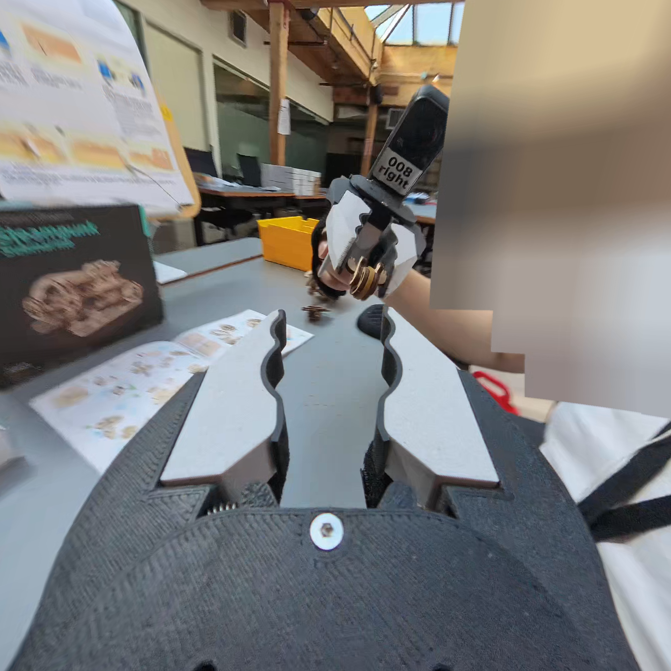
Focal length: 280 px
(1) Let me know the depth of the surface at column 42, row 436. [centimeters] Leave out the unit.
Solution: 25.5
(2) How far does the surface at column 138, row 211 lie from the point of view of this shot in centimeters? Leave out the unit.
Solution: 35.9
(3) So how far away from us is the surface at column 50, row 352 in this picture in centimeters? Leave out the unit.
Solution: 31.9
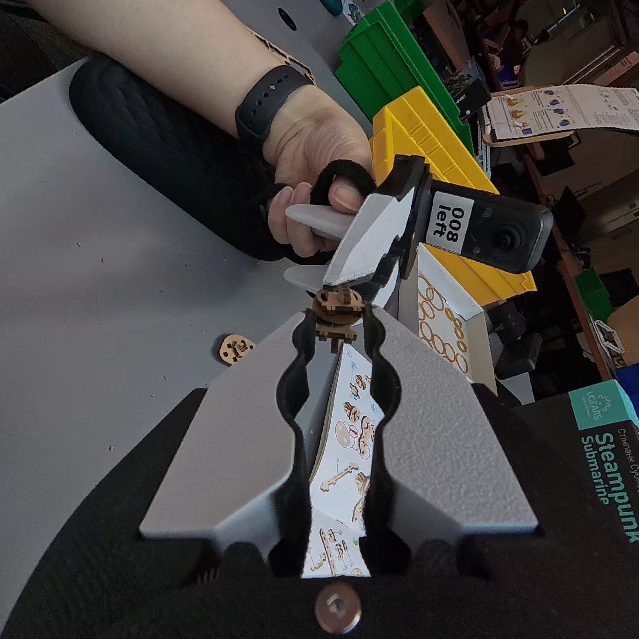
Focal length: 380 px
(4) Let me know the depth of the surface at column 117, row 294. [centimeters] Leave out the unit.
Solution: 23.1
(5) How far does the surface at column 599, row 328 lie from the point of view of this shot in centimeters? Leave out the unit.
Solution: 192.0
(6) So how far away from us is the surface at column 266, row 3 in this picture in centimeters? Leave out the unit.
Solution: 57.6
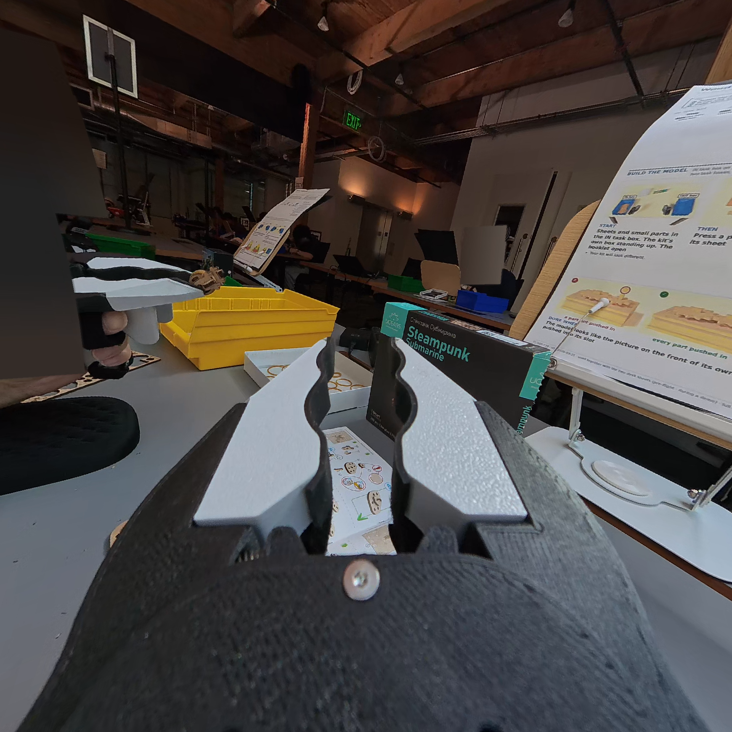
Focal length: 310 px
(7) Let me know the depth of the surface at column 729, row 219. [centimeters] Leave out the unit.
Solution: 30.0
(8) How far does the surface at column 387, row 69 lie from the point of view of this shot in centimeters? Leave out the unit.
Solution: 429.9
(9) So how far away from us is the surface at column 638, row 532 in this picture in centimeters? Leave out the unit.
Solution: 32.6
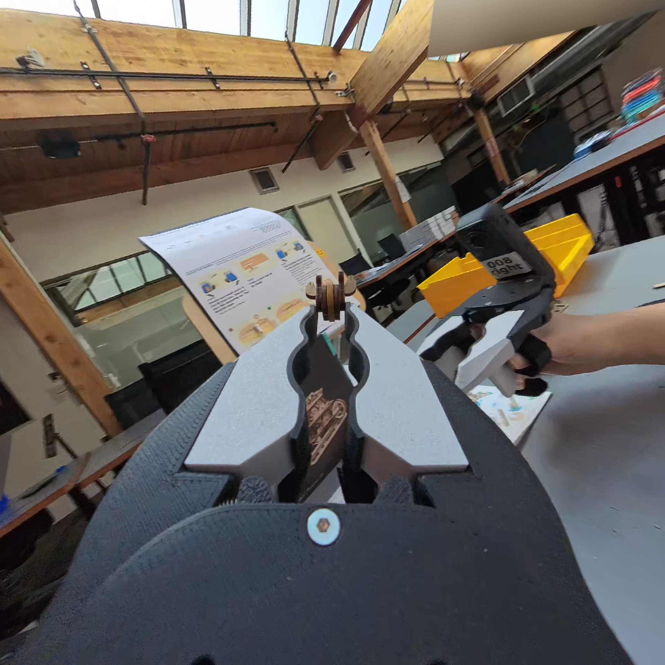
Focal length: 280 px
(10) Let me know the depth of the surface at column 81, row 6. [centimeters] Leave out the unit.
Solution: 252.2
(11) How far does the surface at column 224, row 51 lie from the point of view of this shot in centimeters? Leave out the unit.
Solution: 325.5
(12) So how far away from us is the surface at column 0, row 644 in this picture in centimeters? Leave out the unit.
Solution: 36.0
